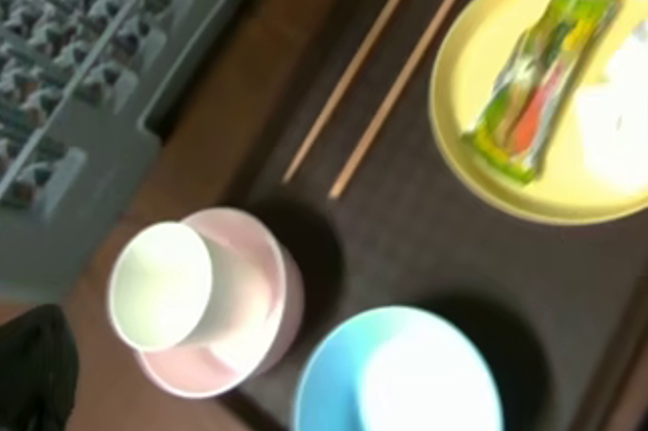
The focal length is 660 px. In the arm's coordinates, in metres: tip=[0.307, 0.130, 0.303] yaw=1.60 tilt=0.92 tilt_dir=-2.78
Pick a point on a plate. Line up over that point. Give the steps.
Plate: at (566, 196)
Going straight down, the gripper lands at: (606, 401)
Error right in the picture ~ -0.010 m
Error up in the picture ~ 0.115 m
Picture right, in the arm's axes = (cos(yaw), sin(yaw)) = (cos(1.60), sin(1.60)) = (-0.029, 1.000)
Picture up, in the arm's axes = (-sin(yaw), cos(yaw)) = (-1.000, -0.029)
Move = error right * picture right + error up * picture up = -0.010 * (-0.029, 1.000) + 0.115 * (-1.000, -0.029) = (-0.115, -0.013) m
Goal = tip + move = (0.307, 0.130) + (-0.115, -0.013) = (0.192, 0.117) m
Length of the move = sqrt((-0.115)**2 + (-0.013)**2) = 0.116 m
Already lined up (within 0.02 m)? 0.116 >= 0.02, so no
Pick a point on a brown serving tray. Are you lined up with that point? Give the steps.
Brown serving tray: at (548, 291)
Going straight down, the gripper lands at: (606, 401)
Error right in the picture ~ -0.026 m
Error up in the picture ~ 0.061 m
Picture right, in the arm's axes = (cos(yaw), sin(yaw)) = (cos(1.60), sin(1.60)) = (-0.029, 1.000)
Picture up, in the arm's axes = (-sin(yaw), cos(yaw)) = (-1.000, -0.029)
Move = error right * picture right + error up * picture up = -0.026 * (-0.029, 1.000) + 0.061 * (-1.000, -0.029) = (-0.060, -0.028) m
Goal = tip + move = (0.307, 0.130) + (-0.060, -0.028) = (0.247, 0.102) m
Length of the move = sqrt((-0.060)**2 + (-0.028)**2) = 0.066 m
Lined up (within 0.02 m)? 0.066 >= 0.02, so no
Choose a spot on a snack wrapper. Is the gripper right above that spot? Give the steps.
Snack wrapper: at (508, 135)
Going straight down, the gripper lands at: (606, 401)
Error right in the picture ~ -0.040 m
Error up in the picture ~ 0.156 m
Picture right, in the arm's axes = (cos(yaw), sin(yaw)) = (cos(1.60), sin(1.60)) = (-0.029, 1.000)
Picture up, in the arm's axes = (-sin(yaw), cos(yaw)) = (-1.000, -0.029)
Move = error right * picture right + error up * picture up = -0.040 * (-0.029, 1.000) + 0.156 * (-1.000, -0.029) = (-0.155, -0.045) m
Goal = tip + move = (0.307, 0.130) + (-0.155, -0.045) = (0.152, 0.085) m
Length of the move = sqrt((-0.155)**2 + (-0.045)**2) = 0.161 m
Lined up (within 0.02 m)? 0.161 >= 0.02, so no
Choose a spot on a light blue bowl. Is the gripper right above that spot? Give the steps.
Light blue bowl: at (397, 413)
Going straight down, the gripper lands at: (606, 401)
Error right in the picture ~ -0.121 m
Error up in the picture ~ -0.007 m
Picture right, in the arm's axes = (cos(yaw), sin(yaw)) = (cos(1.60), sin(1.60)) = (-0.029, 1.000)
Picture up, in the arm's axes = (-sin(yaw), cos(yaw)) = (-1.000, -0.029)
Move = error right * picture right + error up * picture up = -0.121 * (-0.029, 1.000) + (-0.007) * (-1.000, -0.029) = (0.011, -0.121) m
Goal = tip + move = (0.307, 0.130) + (0.011, -0.121) = (0.318, 0.009) m
Length of the move = sqrt(0.011**2 + (-0.121)**2) = 0.121 m
Lined up (within 0.02 m)? 0.121 >= 0.02, so no
